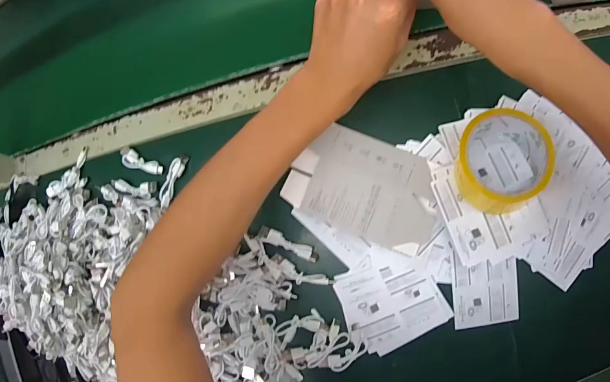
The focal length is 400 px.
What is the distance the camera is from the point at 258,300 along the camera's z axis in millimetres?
413

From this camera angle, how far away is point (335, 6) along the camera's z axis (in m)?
0.314

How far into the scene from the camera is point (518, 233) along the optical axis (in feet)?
1.165

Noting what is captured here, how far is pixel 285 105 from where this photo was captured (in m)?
0.332

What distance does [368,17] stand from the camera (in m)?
0.297

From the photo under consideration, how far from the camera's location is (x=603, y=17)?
0.360 metres

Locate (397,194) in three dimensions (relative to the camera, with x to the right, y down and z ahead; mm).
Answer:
(93, 4, 396)

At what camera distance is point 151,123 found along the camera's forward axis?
48.0 centimetres

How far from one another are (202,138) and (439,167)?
0.277 metres

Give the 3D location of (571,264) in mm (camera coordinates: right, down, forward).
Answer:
(278, 87, 350)

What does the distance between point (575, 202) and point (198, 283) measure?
371mm

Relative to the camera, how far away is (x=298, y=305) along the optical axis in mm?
418

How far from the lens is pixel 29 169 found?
52.3 cm

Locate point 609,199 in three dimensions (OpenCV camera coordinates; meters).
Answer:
(0.329, 0.019, 0.341)

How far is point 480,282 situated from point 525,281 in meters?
0.050
